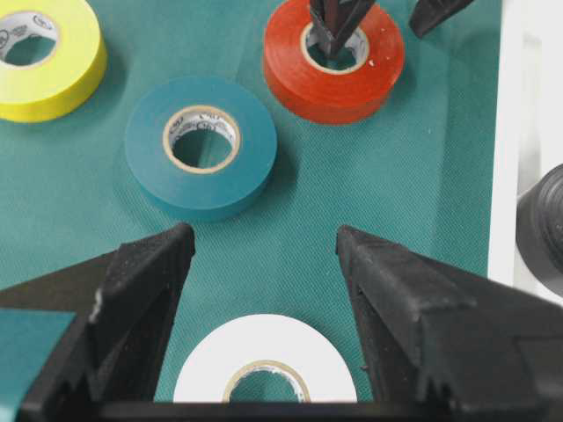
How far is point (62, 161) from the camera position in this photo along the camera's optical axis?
28.1 cm

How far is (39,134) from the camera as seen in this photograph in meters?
0.285

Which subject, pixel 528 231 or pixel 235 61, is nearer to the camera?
pixel 528 231

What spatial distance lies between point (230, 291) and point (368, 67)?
0.134 m

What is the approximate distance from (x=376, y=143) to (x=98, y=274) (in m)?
0.217

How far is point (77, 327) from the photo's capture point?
0.272ft

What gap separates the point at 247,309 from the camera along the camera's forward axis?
262mm

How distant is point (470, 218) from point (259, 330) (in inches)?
4.87

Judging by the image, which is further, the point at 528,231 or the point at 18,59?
the point at 18,59

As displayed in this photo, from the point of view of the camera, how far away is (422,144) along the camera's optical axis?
0.301 meters

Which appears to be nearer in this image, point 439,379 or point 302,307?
point 439,379

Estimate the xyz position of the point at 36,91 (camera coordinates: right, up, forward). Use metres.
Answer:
(-0.115, 0.061, 0.272)

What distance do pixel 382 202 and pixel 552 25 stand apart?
0.507 ft

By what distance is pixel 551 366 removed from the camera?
7.9 cm

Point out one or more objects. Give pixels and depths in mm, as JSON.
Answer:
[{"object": "white tape", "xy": [265, 356], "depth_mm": 237}]

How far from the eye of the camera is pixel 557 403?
0.079m

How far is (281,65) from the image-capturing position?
0.944 ft

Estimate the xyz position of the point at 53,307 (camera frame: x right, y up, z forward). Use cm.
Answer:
(-3.5, -1.4, 9.0)
